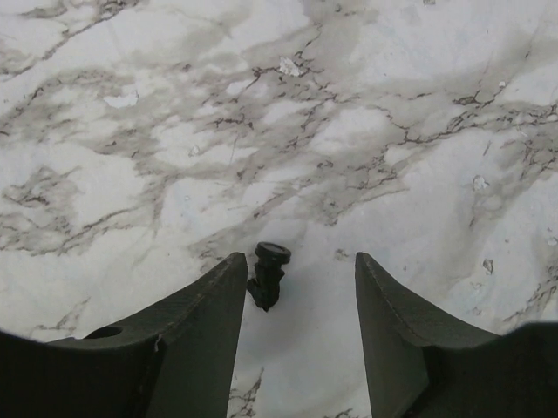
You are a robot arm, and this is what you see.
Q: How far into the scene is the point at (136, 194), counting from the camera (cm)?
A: 19.4 cm.
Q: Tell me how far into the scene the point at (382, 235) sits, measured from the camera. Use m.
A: 0.194 m.
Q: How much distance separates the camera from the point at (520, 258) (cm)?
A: 19.4 cm.
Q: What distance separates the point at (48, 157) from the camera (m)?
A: 0.195 m.
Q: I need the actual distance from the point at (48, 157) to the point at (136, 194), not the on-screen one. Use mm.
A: 46 mm.
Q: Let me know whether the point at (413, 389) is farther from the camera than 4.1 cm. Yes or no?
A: Yes.
